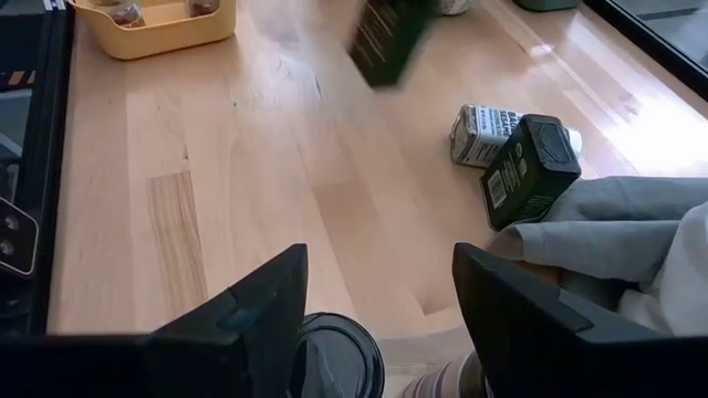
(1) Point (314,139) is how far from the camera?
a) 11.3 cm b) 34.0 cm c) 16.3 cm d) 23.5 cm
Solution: b)
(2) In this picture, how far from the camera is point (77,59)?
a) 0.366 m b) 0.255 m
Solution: a)
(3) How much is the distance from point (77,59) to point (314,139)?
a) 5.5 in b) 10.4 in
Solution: b)
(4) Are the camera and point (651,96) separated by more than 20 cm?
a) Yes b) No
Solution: a)
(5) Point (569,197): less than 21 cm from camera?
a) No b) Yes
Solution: a)
